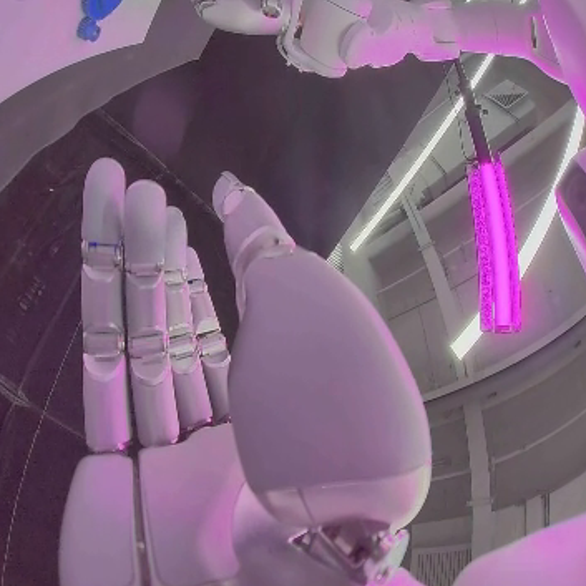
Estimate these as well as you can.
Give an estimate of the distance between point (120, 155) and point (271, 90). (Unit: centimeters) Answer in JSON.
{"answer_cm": 70.2}

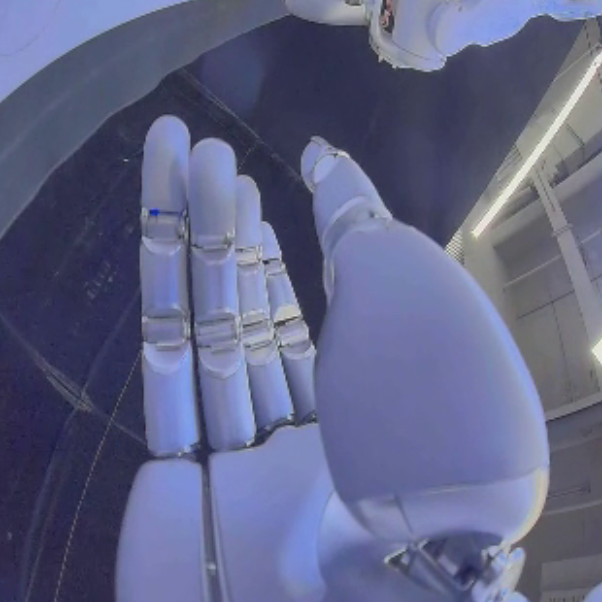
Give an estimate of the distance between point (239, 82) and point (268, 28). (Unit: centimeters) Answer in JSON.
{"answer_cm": 19.2}

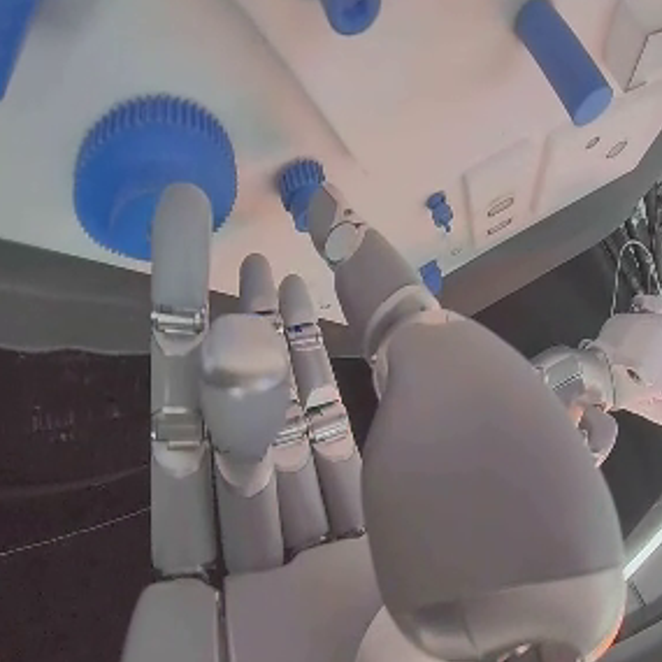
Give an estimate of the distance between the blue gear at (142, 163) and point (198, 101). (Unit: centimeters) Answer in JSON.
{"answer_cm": 2.6}

